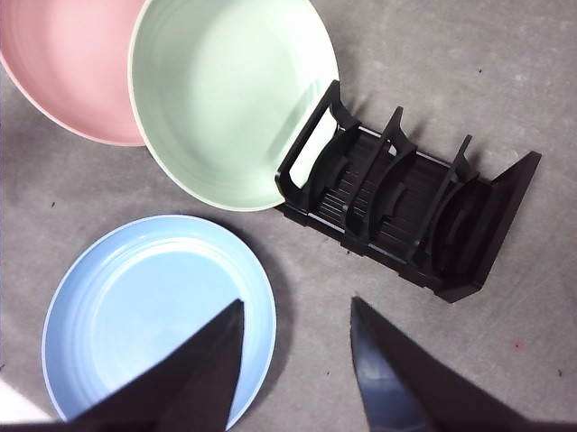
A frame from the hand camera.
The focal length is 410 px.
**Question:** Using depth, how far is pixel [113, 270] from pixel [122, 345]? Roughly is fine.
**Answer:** Straight-line distance, pixel [113, 270] to pixel [122, 345]: 7 cm.

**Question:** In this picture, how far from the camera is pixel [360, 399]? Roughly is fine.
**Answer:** Pixel [360, 399] is at a depth of 34 cm.

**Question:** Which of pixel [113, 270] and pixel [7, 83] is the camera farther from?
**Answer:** When pixel [113, 270] and pixel [7, 83] are compared by camera distance, the farther is pixel [7, 83].

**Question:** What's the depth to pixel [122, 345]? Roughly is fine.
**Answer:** Pixel [122, 345] lies at roughly 36 cm from the camera.

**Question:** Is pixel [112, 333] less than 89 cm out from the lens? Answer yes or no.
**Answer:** Yes

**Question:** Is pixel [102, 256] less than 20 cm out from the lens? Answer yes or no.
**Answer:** No

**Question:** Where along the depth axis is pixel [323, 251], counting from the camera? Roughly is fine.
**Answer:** The range from the camera to pixel [323, 251] is 38 cm.

